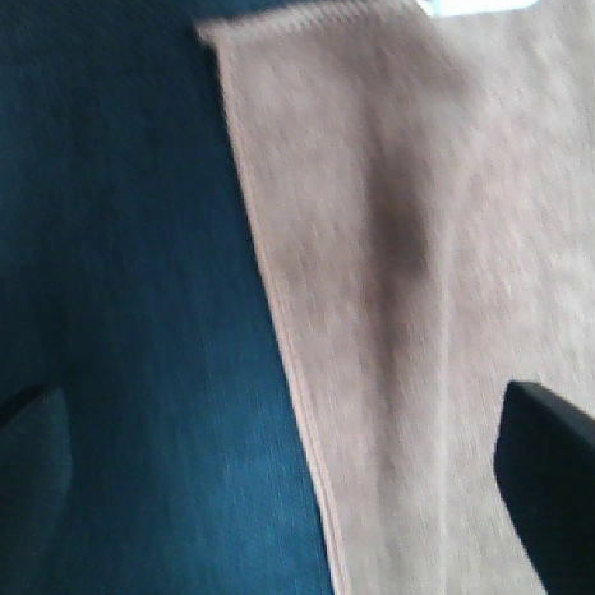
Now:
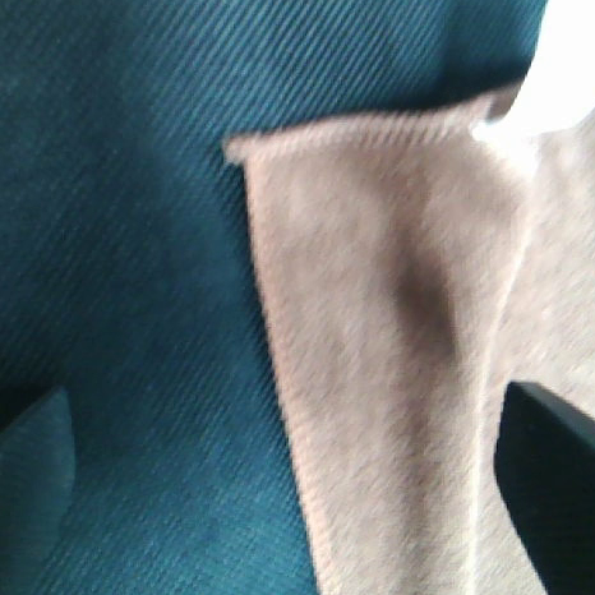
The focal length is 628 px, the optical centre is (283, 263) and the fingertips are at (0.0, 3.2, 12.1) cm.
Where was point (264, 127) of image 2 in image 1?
[235, 9]
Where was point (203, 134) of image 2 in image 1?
[179, 16]
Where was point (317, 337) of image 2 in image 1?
[296, 221]
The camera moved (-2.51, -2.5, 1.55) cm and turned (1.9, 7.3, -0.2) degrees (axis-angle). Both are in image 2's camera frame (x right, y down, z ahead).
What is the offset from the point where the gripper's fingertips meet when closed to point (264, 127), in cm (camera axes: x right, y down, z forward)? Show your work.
Match in image 1: (235, 9)
Lens distortion: small
Corrected for the turn = (235, 9) rotated by (-1.9, -7.3, 0.2) degrees = (155, 28)
Disparity in x = 155 - 264 = -109 px
Pixels from centre = 155 - 283 = -128 px
Depth = (focal length * move right - pixels from centre * move ahead) / disparity = (628 * (-2.51) - (-128) * 1.55) / (-109) = (-1576.28 - (-198.4)) / (-109) = -1377.88 / (-109) = 12.6 cm
Right of the camera = (x - centre x) * depth / focal length = (264 - 283) * 12.6 / 628 = -0.4 cm
Down from the camera = (y - centre y) * depth / focal length = (127 - 263) * 12.6 / 628 = -2.7 cm
Offset = (right, down, depth) - fingertips = (-0.4, -2.7, 12.6) - (0.0, 3.2, 12.1) = (-0.4, -5.9, 0.5) cm
Between the fingers? no
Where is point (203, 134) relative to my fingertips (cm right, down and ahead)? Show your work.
Match in image 1: (179, 16)
Lens distortion: small
Corrected for the turn = (179, 16) rotated by (-1.9, -7.3, 0.2) degrees = (97, 32)
Disparity in x = 97 - 203 = -106 px
Pixels from centre = 97 - 283 = -186 px
Depth = (focal length * move right - pixels from centre * move ahead) / disparity = (628 * (-2.51) - (-186) * 1.55) / (-106) = (-1576.28 - (-288.3)) / (-106) = -1287.98 / (-106) = 12.2 cm
Right of the camera = (x - centre x) * depth / focal length = (203 - 283) * 12.2 / 628 = -1.6 cm
Down from the camera = (y - centre y) * depth / focal length = (134 - 263) * 12.2 / 628 = -2.5 cm
Offset = (right, down, depth) - fingertips = (-1.6, -2.5, 12.2) - (0.0, 3.2, 12.1) = (-1.6, -5.7, 0.1) cm
Between the fingers? no
